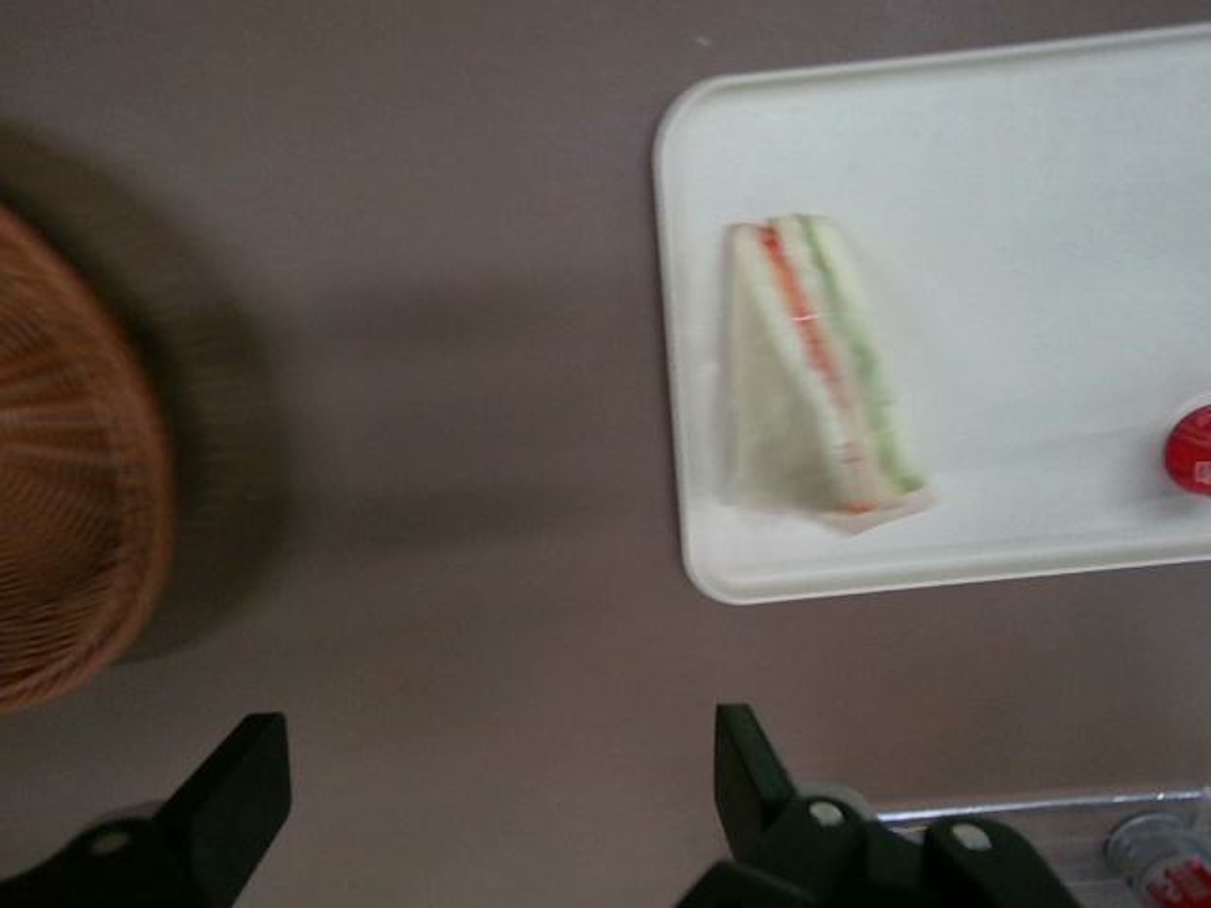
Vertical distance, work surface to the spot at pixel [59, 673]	0.060 meters
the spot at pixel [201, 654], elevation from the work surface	0.000 meters
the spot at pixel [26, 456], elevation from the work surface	0.016 meters
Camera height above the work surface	0.372 meters
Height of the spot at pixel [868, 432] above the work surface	0.076 meters
